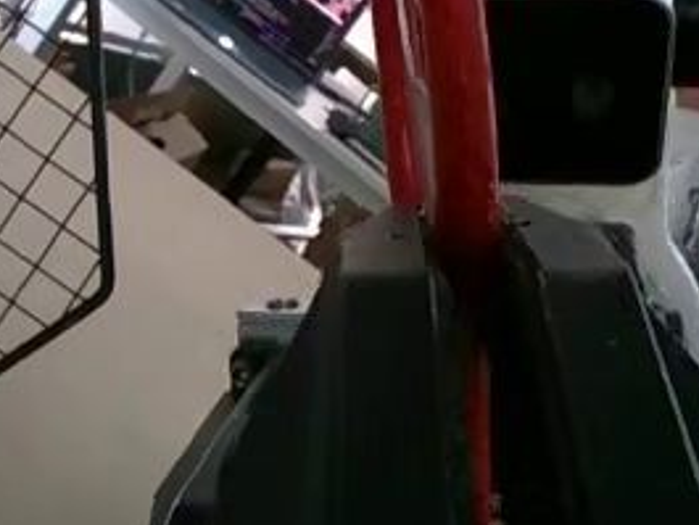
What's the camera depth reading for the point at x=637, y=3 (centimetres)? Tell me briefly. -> About 15.7 cm from the camera.
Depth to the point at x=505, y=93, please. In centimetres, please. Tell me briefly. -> Somewhere near 17.3 cm.
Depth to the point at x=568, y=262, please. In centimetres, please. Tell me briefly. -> Estimated at 7.9 cm.
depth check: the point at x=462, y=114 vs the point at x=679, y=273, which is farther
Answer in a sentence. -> The point at x=679, y=273 is farther.
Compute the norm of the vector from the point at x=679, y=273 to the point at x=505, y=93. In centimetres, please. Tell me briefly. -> 5.6 cm
